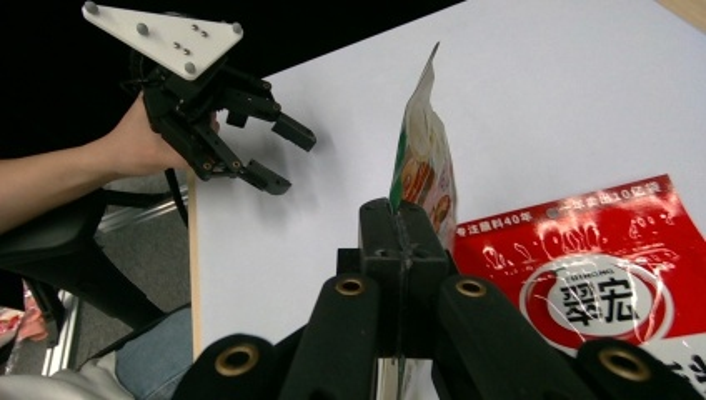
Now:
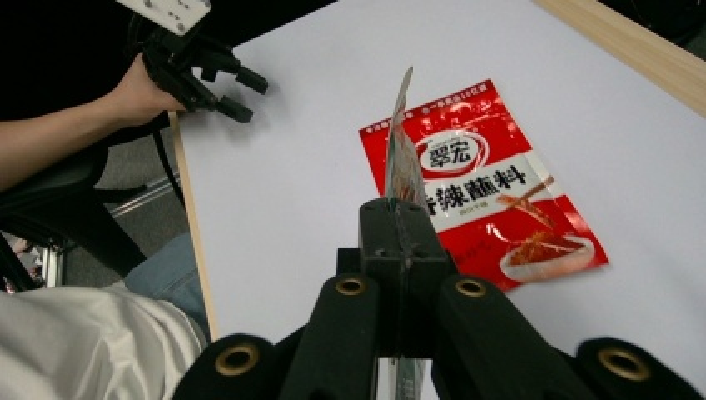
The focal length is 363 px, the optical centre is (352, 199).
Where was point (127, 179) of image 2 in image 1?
[155, 182]
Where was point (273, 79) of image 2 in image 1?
[325, 128]
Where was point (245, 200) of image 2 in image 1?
[271, 317]
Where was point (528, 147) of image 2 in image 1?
out of view
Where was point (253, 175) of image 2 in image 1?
[286, 276]
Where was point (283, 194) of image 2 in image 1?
hidden
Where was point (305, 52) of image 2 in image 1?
[369, 91]
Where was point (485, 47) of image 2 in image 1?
[645, 115]
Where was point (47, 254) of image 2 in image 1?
hidden
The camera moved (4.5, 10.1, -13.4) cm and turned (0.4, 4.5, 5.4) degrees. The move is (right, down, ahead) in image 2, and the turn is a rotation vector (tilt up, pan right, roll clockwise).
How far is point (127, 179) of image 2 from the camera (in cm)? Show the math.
Match in image 1: (155, 182)
Lens distortion: small
Corrected for the turn = (155, 182) rotated by (-0.4, -4.5, -5.4) degrees = (116, 205)
Parallax in y = 205 − 179 = 26 px
Pixels from centre = 205 − 199 = 6 px
Depth = (focal length × move down − pixels from centre × move ahead) ÷ parallax = (363 × 10.1 − 6 × (-13.4)) ÷ 26 = (3666.3 − (-80.4)) ÷ 26 = 3746.7 ÷ 26 = 144.1 cm
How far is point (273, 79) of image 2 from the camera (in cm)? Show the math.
Match in image 1: (325, 128)
Lens distortion: small
Corrected for the turn = (325, 128) rotated by (-0.4, -4.5, -5.4) degrees = (290, 134)
Parallax in y = 134 − 79 = 55 px
Pixels from centre = 134 − 199 = -65 px
Depth = (focal length × move down − pixels from centre × move ahead) ÷ parallax = (363 × 10.1 − (-65) × (-13.4)) ÷ 55 = (3666.3 − 871) ÷ 55 = 2795.3 ÷ 55 = 50.8 cm
